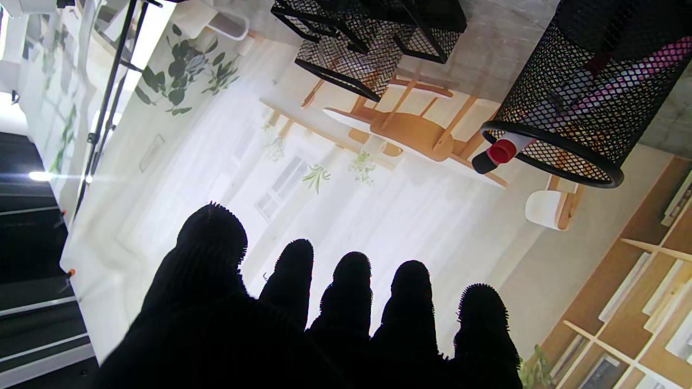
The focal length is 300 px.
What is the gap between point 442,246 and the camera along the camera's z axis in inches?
16.47

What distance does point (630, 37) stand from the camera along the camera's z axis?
0.558 feet

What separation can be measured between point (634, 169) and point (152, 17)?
1411 mm

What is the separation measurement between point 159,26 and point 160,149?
454mm

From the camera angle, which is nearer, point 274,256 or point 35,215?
point 274,256

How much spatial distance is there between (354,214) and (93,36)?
5.481ft

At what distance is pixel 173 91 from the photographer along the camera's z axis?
41.60 inches

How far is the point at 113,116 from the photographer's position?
3.958ft

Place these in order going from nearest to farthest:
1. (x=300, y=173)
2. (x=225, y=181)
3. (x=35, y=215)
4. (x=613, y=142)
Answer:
(x=613, y=142)
(x=300, y=173)
(x=225, y=181)
(x=35, y=215)

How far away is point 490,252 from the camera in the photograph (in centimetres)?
38.5

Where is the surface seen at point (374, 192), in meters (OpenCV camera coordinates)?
(0.062, -0.010, 0.504)

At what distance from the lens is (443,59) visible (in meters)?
0.279

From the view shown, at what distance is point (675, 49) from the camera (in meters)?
0.161

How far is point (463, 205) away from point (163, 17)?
1.201 meters

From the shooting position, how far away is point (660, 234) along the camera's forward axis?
305 millimetres

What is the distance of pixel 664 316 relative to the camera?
0.286 meters

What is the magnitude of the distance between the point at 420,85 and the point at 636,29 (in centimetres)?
38.5

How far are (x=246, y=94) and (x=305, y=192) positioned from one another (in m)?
0.425

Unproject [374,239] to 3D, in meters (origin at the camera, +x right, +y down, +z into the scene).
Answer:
(0.059, 0.065, 0.474)

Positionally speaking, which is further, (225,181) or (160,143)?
(160,143)

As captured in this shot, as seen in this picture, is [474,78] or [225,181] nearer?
[474,78]

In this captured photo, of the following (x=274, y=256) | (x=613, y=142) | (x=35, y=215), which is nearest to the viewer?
(x=613, y=142)

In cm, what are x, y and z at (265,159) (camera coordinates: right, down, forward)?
(-18.4, -10.0, 74.6)
